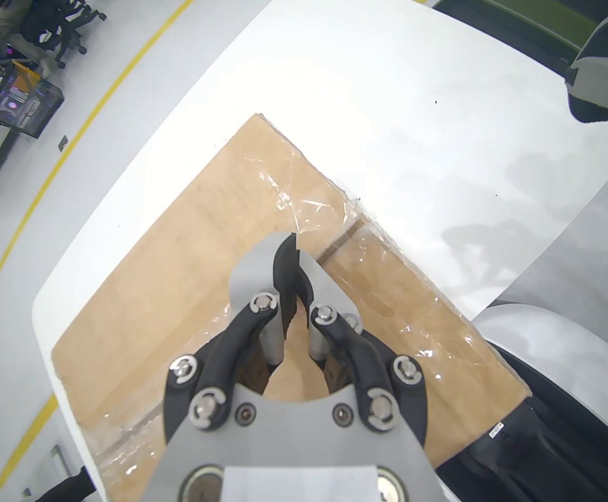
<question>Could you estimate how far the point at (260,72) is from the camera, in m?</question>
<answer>0.387 meters</answer>
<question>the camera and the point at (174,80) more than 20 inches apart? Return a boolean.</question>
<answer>true</answer>
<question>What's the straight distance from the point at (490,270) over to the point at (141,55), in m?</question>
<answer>2.374 meters</answer>
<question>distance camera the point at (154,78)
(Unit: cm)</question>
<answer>142.4 centimeters</answer>
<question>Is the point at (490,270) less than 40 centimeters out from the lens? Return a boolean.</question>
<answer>true</answer>
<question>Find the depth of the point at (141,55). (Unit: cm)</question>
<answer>152.1 centimeters</answer>
